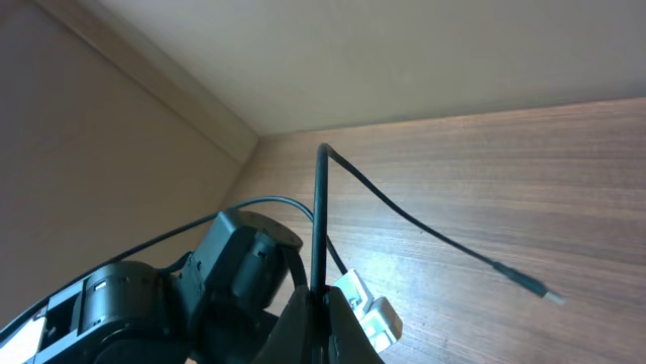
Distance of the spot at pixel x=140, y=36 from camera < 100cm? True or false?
true

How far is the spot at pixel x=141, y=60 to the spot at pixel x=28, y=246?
approx. 49.9cm

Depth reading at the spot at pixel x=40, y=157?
approx. 70.8cm

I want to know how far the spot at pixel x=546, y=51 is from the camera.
approx. 44.0cm

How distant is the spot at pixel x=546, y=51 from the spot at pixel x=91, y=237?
approx. 96.8cm

